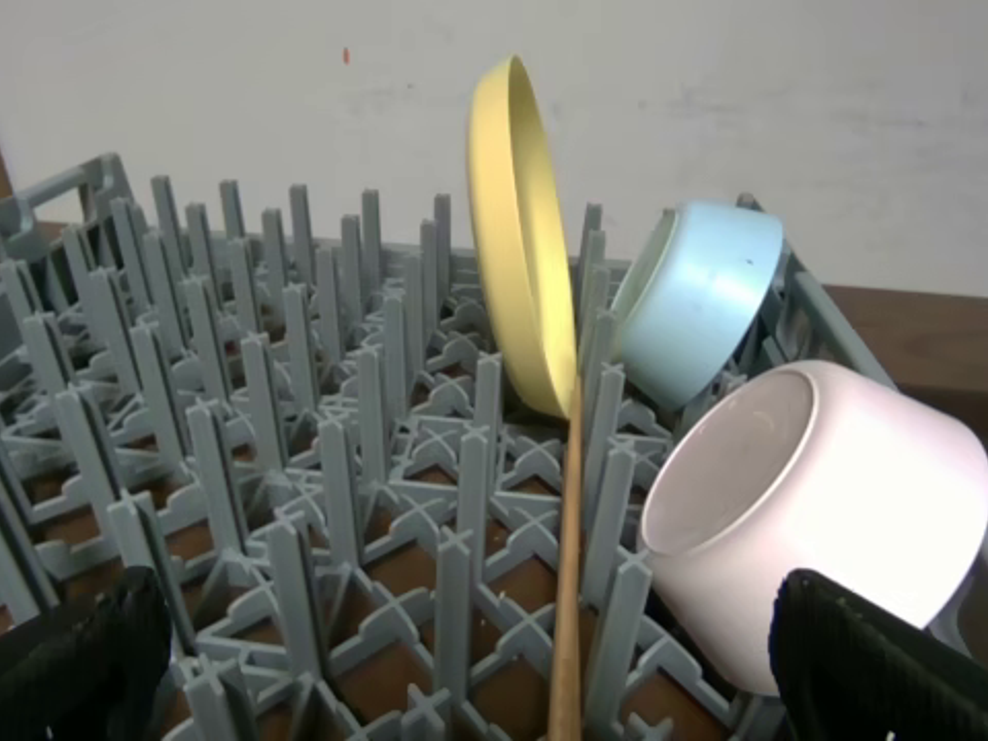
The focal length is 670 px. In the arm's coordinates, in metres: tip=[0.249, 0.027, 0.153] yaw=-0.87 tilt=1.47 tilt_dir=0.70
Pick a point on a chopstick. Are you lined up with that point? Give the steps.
Chopstick: pixel (571, 556)
Going straight down, the gripper lands: below the picture
Gap right in the picture ≈ 0.049 m
Gap up in the picture ≈ 0.128 m
Picture right, in the arm's axes = (cos(yaw), sin(yaw)) = (cos(-0.87), sin(-0.87)) = (0.645, -0.764)
Picture up, in the arm's axes = (-sin(yaw), cos(yaw)) = (0.764, 0.645)
Move = gap right · picture right + gap up · picture up = 0.049 · (0.645, -0.764) + 0.128 · (0.764, 0.645) = (0.129, 0.045) m
Target = tip + move = (0.249, 0.027) + (0.129, 0.045) = (0.378, 0.072) m
Distance to move = √(0.129² + 0.045²) = 0.137 m
Lined up (within 0.02 m)? 0.137 ≥ 0.02, so no
